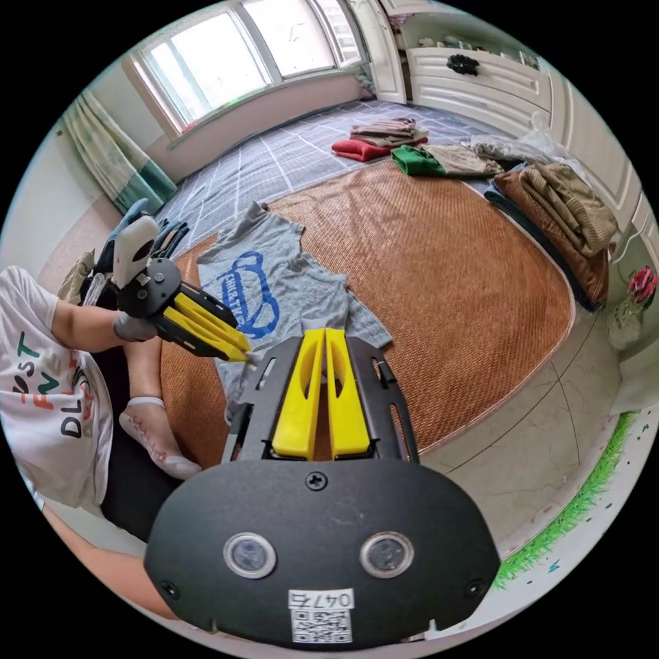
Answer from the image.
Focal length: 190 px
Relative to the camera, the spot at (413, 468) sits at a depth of 4.7 cm.
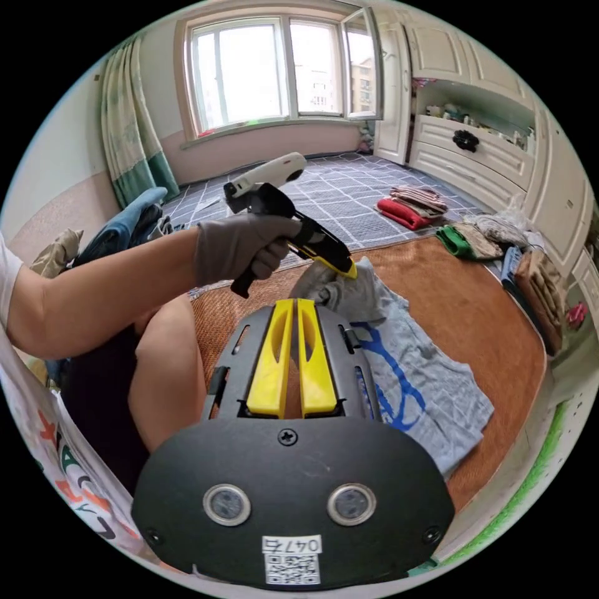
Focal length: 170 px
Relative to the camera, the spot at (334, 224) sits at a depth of 64.5 cm.
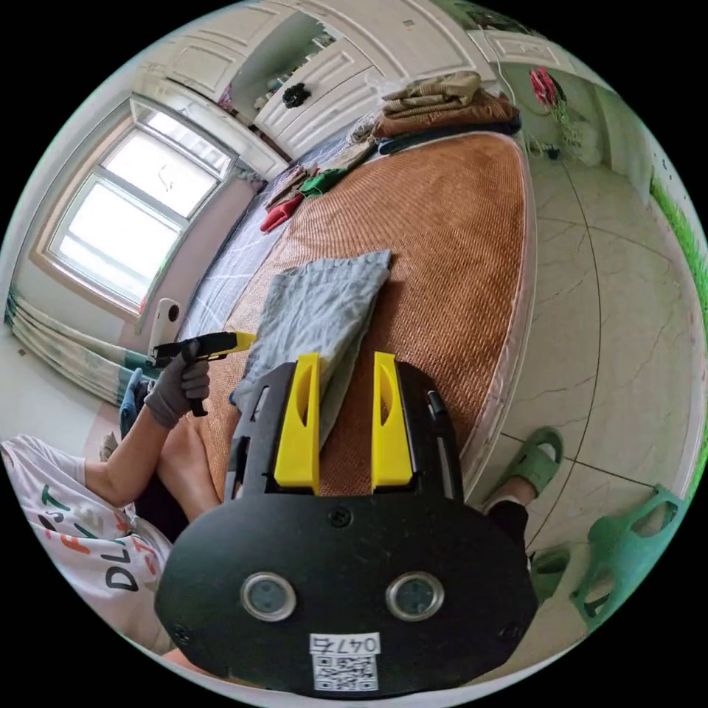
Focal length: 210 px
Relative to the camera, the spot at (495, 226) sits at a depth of 19.6 cm.
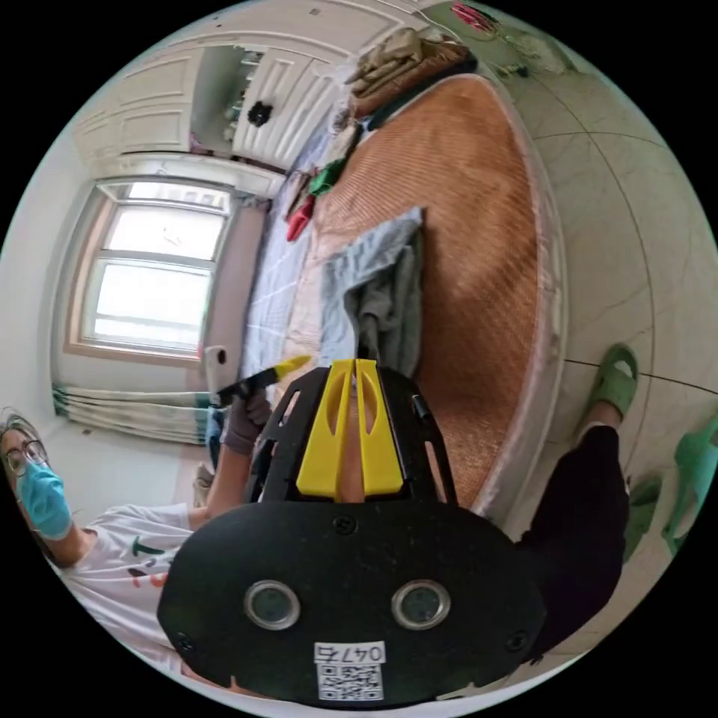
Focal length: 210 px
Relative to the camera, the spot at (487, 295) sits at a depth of 18.7 cm.
